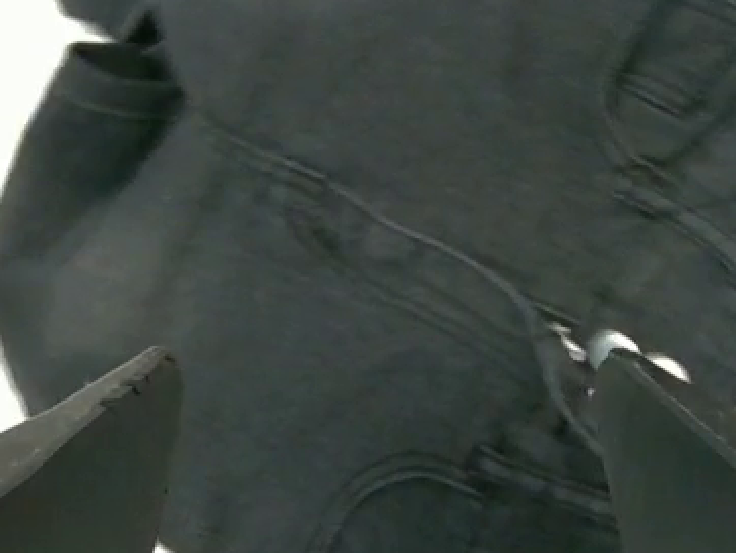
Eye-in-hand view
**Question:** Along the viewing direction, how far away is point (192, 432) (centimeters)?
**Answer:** Point (192, 432) has a depth from the camera of 37.0 centimeters.

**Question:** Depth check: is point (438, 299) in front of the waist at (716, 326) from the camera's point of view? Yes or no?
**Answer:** No.

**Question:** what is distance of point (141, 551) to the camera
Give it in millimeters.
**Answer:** Along the camera's viewing axis, point (141, 551) is 126 millimeters out.

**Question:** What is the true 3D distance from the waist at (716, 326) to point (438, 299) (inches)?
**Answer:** The distance separating the waist at (716, 326) and point (438, 299) is roughly 4.2 inches.

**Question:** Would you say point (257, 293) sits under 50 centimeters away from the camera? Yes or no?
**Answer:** Yes.

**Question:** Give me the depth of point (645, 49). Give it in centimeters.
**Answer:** The estimated depth of point (645, 49) from the camera is 29.8 centimeters.

